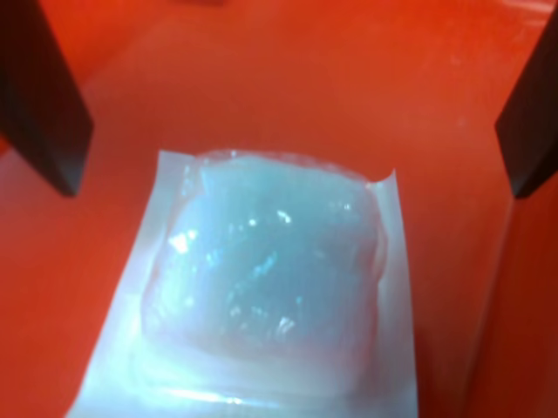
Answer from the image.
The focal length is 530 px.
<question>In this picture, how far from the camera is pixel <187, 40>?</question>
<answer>About 8.3 in</answer>
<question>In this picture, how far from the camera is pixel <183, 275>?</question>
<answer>About 4.3 in</answer>
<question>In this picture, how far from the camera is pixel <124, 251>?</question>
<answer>About 5.7 in</answer>
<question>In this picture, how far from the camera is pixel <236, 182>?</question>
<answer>About 4.8 in</answer>
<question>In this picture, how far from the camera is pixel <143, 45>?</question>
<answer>About 8.2 in</answer>
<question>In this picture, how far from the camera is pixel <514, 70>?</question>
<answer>About 7.7 in</answer>
